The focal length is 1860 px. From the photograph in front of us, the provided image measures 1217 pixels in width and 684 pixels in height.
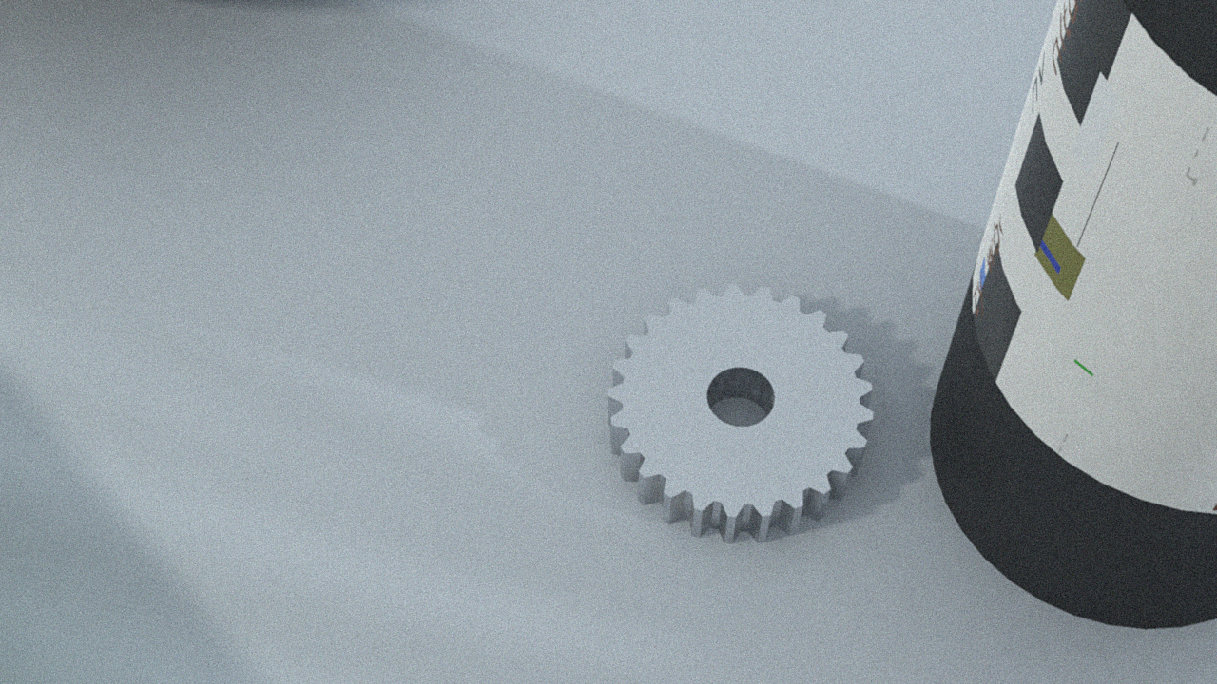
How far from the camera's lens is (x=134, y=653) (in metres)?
0.272

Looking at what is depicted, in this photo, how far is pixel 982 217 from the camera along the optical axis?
31.0cm

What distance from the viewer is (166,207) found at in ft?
1.021

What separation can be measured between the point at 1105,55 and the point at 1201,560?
0.089m

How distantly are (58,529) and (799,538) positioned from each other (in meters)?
0.112

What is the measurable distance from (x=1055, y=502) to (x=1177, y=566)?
0.063ft

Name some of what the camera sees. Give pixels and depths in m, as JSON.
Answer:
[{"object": "gear", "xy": [724, 456], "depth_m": 0.277}]

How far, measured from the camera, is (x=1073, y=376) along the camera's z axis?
229mm

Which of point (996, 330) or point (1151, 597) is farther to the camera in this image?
point (1151, 597)

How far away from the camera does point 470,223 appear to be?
1.016 ft

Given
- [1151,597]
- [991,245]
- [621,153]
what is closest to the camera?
[991,245]

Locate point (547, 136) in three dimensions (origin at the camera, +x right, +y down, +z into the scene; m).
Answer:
(-0.011, -0.035, 0.319)

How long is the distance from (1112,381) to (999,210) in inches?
1.11

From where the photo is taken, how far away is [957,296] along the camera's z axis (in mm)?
302

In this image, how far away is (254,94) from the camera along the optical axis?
32.3cm

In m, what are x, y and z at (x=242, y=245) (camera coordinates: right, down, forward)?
(-0.060, -0.016, 0.308)

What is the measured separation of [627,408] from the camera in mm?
281

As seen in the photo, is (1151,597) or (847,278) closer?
(1151,597)
